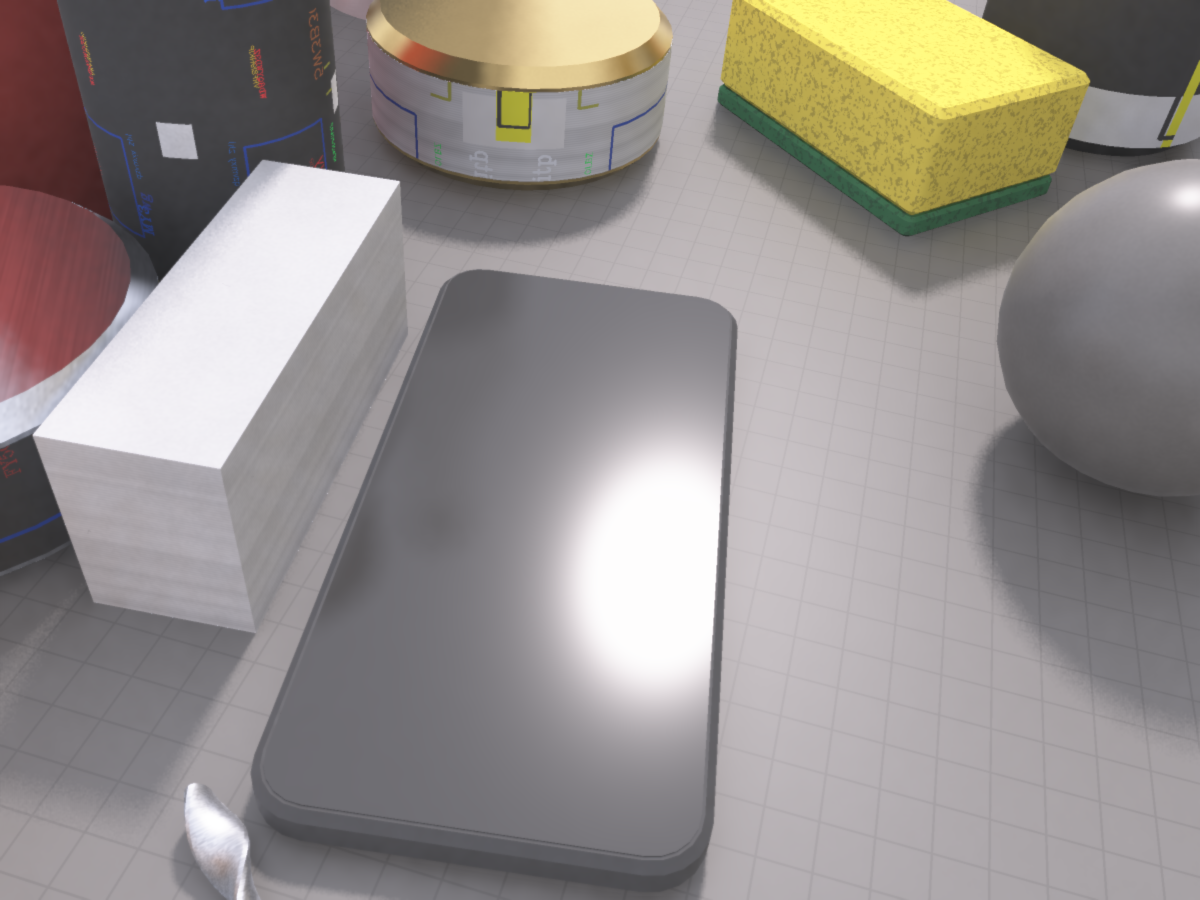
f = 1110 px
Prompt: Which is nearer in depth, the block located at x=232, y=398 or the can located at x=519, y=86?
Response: block

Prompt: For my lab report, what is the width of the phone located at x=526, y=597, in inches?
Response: 2.7

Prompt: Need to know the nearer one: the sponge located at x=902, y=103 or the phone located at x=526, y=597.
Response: phone

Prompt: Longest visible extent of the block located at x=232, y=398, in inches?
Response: 3.7

